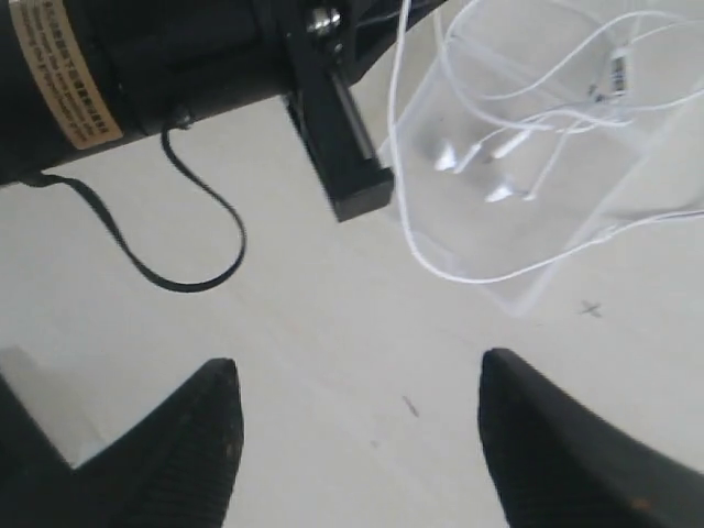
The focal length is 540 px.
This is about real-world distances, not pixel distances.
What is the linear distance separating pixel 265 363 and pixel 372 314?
0.080m

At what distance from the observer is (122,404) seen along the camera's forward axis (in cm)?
39.0

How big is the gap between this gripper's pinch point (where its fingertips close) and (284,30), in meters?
0.090

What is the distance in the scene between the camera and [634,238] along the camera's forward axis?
0.254 m

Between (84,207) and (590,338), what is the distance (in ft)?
1.138

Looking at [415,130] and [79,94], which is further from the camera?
[415,130]

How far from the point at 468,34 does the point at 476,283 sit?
0.420 feet

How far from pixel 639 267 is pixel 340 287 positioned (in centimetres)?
15.4

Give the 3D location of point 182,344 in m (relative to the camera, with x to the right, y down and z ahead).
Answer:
(-0.113, 0.068, 0.366)

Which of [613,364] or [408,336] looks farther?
[408,336]

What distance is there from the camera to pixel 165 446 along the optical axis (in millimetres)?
82

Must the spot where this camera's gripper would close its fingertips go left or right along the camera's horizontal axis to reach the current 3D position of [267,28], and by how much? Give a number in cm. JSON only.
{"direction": "left", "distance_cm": 2.2}

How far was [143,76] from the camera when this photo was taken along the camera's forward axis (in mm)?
135

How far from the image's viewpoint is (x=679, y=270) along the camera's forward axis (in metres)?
0.248

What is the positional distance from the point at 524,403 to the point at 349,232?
0.735 feet

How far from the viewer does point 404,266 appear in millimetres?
299

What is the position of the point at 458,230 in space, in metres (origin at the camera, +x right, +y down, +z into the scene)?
(0.057, -0.007, 0.286)

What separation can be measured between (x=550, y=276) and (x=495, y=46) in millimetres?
118

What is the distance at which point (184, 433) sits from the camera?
0.283 feet

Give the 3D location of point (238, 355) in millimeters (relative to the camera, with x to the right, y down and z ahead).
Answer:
(-72, 72, 348)

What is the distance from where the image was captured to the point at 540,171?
26.8cm

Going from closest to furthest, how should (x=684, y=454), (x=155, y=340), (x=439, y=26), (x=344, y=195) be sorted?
(x=344, y=195)
(x=684, y=454)
(x=439, y=26)
(x=155, y=340)

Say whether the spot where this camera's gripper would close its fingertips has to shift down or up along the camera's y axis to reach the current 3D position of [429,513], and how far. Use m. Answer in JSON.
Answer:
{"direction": "down", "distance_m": 0.114}

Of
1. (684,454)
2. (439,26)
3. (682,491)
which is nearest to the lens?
(682,491)

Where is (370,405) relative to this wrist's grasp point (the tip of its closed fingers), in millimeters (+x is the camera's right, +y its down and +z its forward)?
(10, 59, 191)

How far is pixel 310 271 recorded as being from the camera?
1.062 feet

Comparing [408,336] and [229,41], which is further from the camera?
[408,336]
